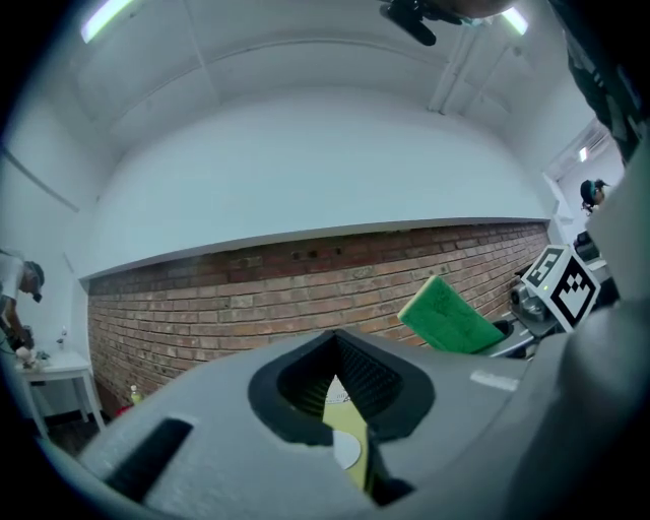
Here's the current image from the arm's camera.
From this vantage point, how far off is the point at (356, 189)? Use cm. Answer in JSON.

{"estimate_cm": 63.7}

The point at (260, 286) — depth? Use cm. Answer in JSON.

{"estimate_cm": 62.8}

What is the depth value of the point at (371, 389)? Use cm. Answer in JSON.

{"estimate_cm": 6.8}

